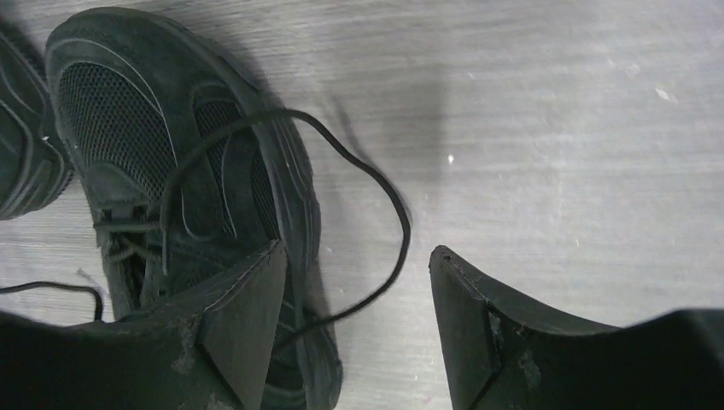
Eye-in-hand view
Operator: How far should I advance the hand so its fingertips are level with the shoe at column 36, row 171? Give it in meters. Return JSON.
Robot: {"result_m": 0.067}
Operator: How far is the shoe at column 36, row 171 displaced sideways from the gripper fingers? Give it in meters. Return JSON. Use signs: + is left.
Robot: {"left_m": 0.186}
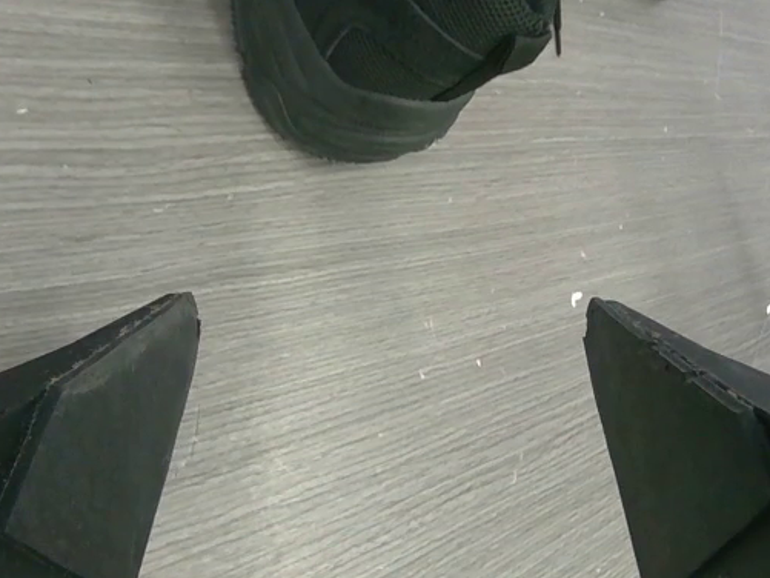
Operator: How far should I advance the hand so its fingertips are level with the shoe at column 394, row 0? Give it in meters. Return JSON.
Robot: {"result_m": 0.107}
